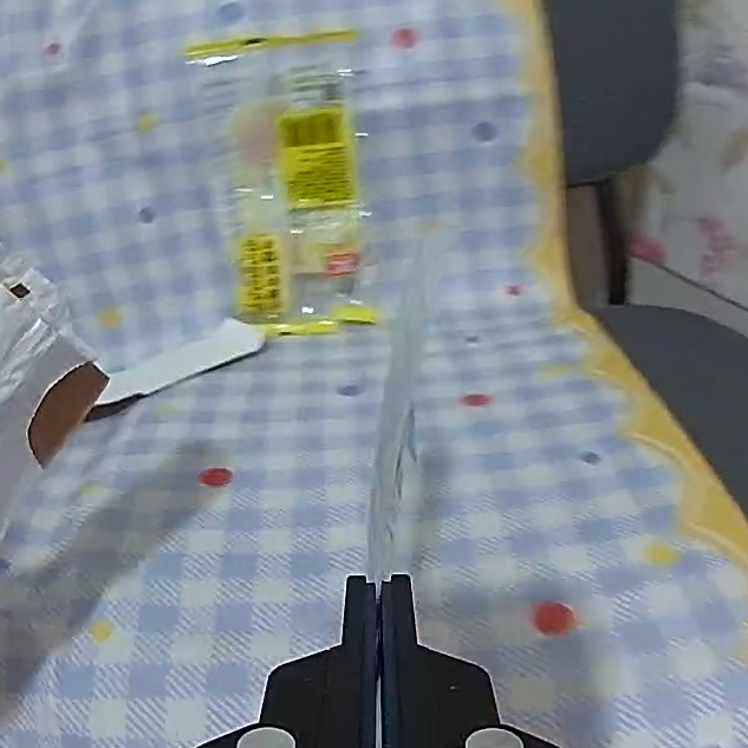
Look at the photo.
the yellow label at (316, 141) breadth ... 5.0 cm
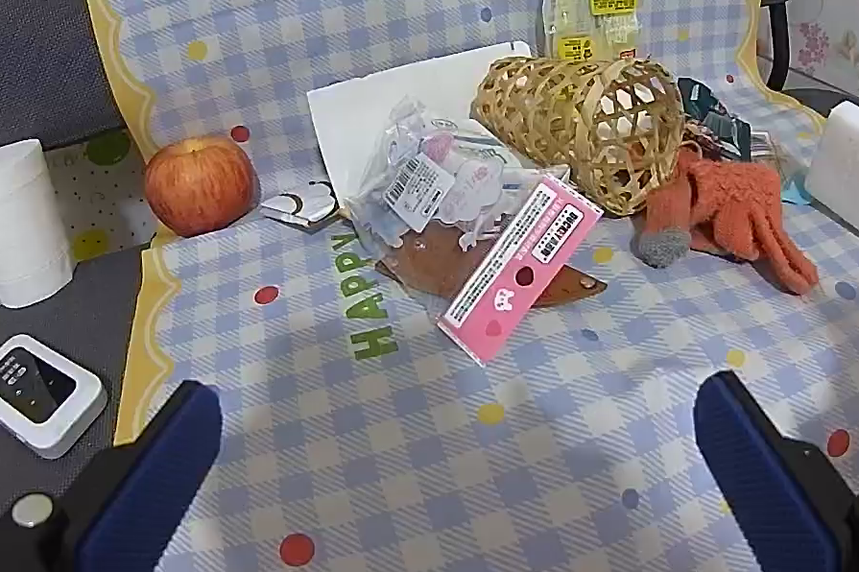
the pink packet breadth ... 3.2 cm
